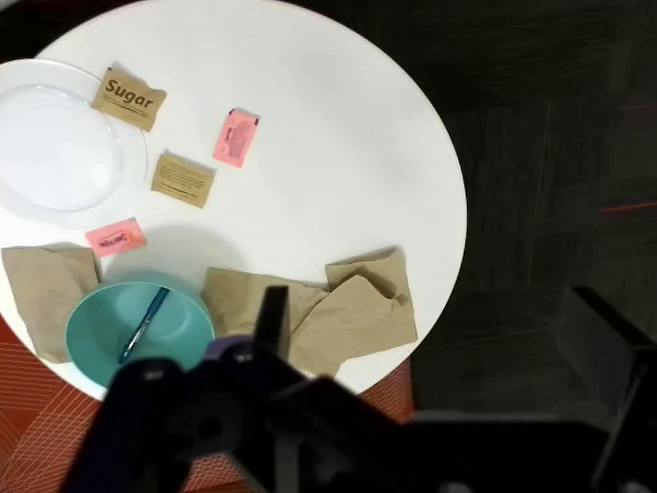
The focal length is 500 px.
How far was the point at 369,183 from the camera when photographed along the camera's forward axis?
0.616 meters

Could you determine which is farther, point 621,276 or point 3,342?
point 621,276

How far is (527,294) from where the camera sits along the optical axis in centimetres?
167.8

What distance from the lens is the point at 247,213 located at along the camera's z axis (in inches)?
24.06

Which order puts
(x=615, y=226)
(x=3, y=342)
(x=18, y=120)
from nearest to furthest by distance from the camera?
(x=18, y=120), (x=3, y=342), (x=615, y=226)

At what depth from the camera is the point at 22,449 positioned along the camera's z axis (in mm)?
1056

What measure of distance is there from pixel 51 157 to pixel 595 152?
1438 mm

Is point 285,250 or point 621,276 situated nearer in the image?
point 285,250

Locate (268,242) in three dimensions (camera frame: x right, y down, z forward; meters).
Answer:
(-0.076, -0.005, 0.635)

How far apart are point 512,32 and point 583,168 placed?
1.554ft

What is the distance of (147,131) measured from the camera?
54.6 cm

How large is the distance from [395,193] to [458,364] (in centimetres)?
131.3

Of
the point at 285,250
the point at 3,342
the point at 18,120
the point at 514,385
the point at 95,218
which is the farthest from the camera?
the point at 514,385

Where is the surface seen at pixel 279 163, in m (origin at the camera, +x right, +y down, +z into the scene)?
(-0.057, -0.096, 0.586)

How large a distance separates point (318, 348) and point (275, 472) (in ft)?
2.049

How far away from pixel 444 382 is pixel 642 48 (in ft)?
3.953

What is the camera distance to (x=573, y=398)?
1957 mm

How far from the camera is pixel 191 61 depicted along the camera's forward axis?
52.2 cm

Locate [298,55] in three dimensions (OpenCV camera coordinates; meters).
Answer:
(-0.032, -0.203, 0.533)

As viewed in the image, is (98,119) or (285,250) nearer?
(98,119)

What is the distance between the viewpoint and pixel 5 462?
42.01 inches

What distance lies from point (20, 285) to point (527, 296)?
150.2 centimetres

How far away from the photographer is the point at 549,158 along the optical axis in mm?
1464
